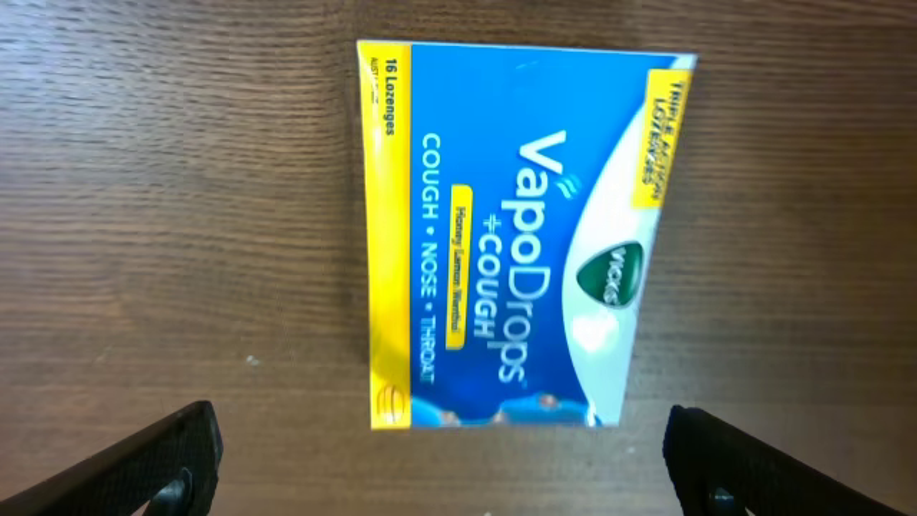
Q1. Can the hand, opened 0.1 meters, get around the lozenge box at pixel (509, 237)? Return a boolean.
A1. true

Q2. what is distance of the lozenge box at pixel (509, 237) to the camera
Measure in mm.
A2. 123

